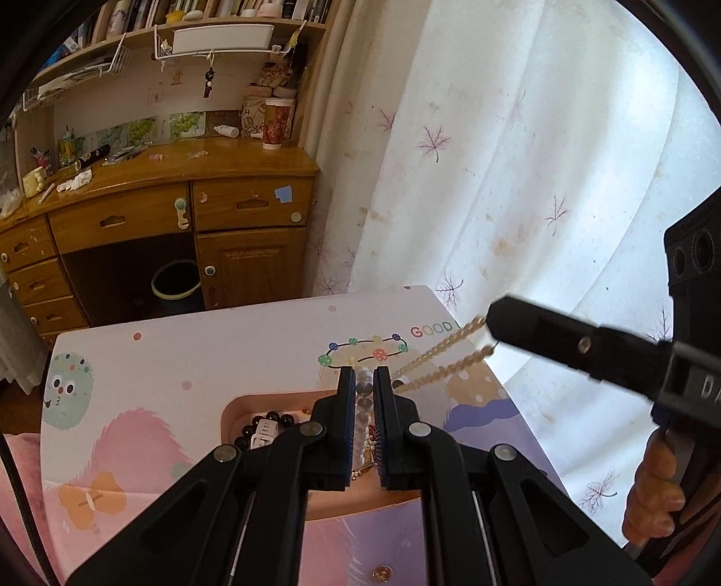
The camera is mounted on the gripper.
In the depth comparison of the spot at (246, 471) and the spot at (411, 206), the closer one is the spot at (246, 471).
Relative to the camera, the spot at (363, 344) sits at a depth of 15.0 in.
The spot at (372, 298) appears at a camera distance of 17.9 in.
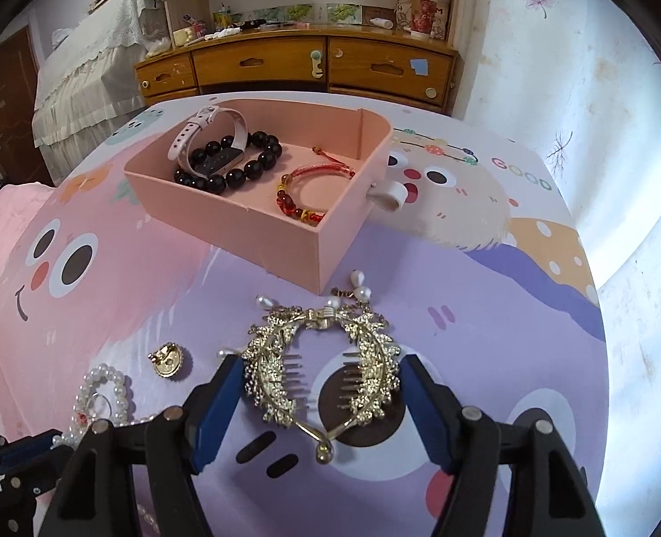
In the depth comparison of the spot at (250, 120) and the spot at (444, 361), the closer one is the spot at (444, 361).
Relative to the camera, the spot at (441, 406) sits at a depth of 3.0 in.
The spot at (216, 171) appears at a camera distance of 7.8 in.
